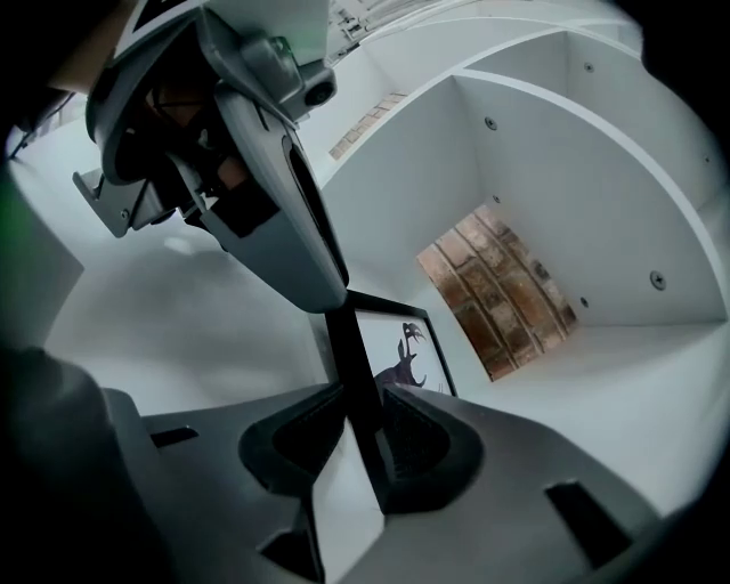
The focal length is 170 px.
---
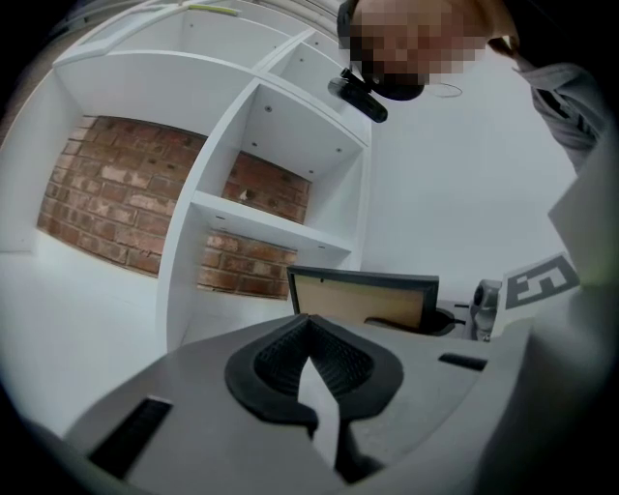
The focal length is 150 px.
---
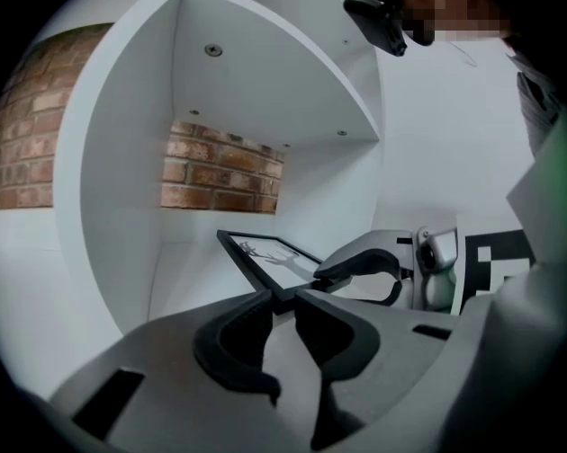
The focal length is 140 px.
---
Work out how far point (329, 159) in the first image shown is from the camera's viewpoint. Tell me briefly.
It's about 71.7 cm away.
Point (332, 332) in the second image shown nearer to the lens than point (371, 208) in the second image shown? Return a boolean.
true
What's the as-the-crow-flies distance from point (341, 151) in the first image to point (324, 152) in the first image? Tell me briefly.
Around 9.0 cm, point to point.
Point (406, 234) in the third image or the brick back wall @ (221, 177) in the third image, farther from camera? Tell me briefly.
The brick back wall @ (221, 177) in the third image lies farther out.
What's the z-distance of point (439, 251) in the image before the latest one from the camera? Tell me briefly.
The camera is 37.5 cm from point (439, 251) in the image before the latest one.
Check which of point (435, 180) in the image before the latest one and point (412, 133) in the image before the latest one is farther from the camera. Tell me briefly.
That's point (412, 133) in the image before the latest one.
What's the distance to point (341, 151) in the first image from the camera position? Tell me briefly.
Maybe 70.9 cm.
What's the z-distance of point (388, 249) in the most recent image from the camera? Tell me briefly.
I'd say 10.8 cm.
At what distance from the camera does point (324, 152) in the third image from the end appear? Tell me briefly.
It's 67.5 cm away.
